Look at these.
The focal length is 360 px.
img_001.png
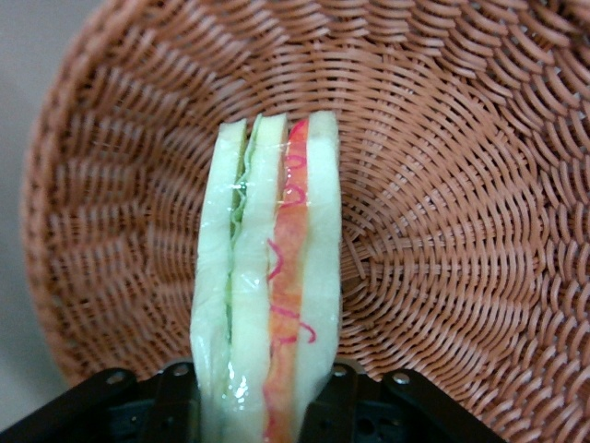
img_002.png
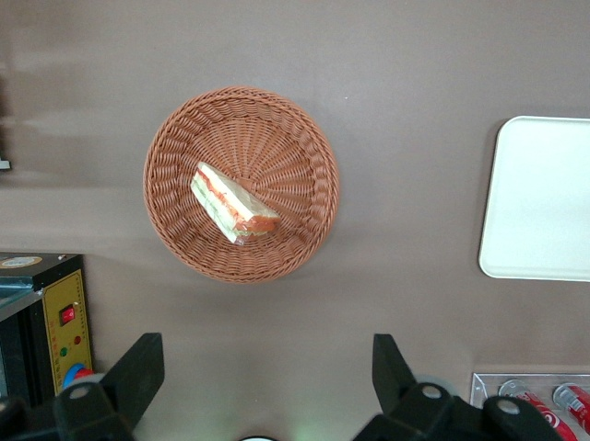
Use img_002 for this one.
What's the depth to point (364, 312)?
626 mm

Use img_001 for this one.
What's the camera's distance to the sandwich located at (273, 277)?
118 mm

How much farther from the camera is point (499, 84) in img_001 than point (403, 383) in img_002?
48 mm

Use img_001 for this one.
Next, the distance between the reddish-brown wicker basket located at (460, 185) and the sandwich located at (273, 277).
114 mm

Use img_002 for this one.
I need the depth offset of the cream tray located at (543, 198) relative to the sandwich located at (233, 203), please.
94 mm

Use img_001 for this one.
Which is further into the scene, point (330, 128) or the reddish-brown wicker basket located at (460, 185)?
The reddish-brown wicker basket located at (460, 185)

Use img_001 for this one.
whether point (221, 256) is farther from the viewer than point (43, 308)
No

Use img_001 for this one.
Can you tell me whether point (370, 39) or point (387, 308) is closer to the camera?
Point (370, 39)

